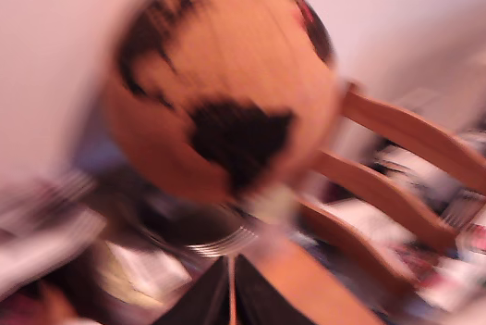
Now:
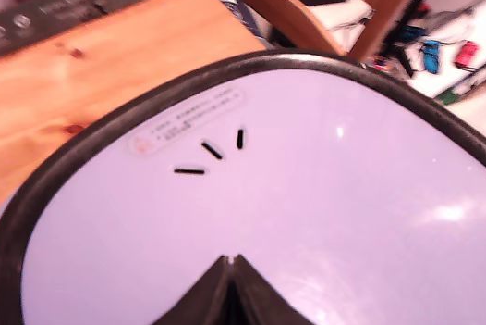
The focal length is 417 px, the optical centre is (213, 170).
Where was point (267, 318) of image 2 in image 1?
on the gripper
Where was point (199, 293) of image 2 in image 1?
on the gripper
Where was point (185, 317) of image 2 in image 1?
on the gripper
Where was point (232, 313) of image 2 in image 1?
on the gripper
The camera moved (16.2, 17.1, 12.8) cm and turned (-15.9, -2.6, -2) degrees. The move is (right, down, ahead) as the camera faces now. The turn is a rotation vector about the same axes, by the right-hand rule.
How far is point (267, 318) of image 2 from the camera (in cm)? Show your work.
In image 1: it moves with the camera, so can't triangulate
Depth by eye: about 9.0 cm
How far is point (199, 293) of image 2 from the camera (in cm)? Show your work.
In image 1: it moves with the camera, so can't triangulate
Depth by eye: about 10.3 cm
